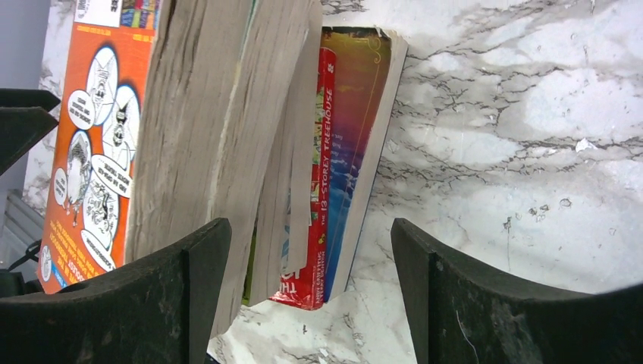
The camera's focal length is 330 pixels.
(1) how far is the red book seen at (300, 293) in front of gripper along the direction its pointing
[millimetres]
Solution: 14mm more.
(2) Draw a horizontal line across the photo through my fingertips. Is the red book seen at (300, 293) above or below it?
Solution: In the photo, the red book seen at (300, 293) is below the fingertips.
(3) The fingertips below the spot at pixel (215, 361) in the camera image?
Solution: No.
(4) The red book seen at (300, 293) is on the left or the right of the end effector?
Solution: Left, as far as I can tell.
